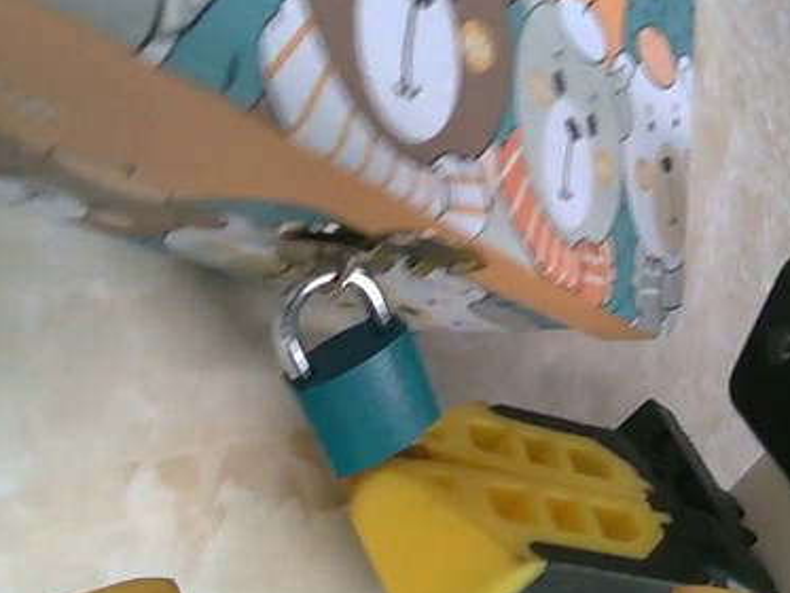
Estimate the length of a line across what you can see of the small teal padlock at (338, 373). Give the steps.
Actual size ≈ 2.4 cm
Opposite edges: (297, 394), (413, 337)
Apparent size = sqrt((413 - 297)^2 + (394 - 337)^2) = 129 px
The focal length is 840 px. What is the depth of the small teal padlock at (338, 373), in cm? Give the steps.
Distance from the camera = focal length * actual size / apparent size = 840 * 2.4 / 129 = 15.6 cm
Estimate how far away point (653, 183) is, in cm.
18.0
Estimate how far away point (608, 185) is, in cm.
16.2
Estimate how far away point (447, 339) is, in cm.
24.6
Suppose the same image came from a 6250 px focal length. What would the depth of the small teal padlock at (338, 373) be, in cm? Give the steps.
Distance from the camera = focal length * actual size / apparent size = 6250 * 2.4 / 129 = 116.3 cm
